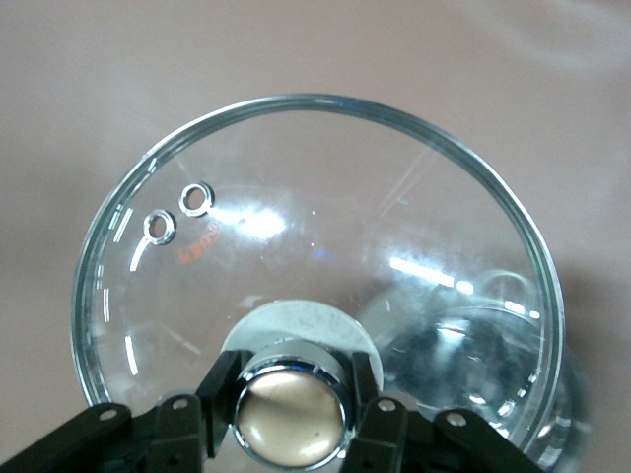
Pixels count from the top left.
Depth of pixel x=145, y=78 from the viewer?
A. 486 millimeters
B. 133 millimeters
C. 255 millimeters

A

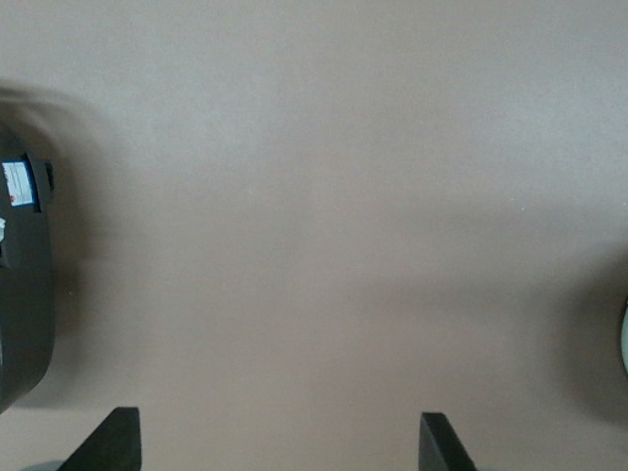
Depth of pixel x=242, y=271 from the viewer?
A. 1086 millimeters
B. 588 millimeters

B

